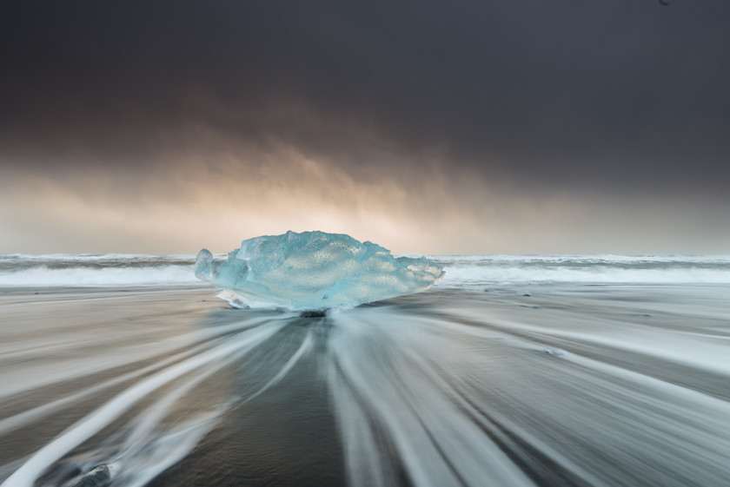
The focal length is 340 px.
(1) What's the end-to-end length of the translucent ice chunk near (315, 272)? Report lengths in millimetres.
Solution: 1950
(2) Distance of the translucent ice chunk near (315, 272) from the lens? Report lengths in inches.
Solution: 102.3
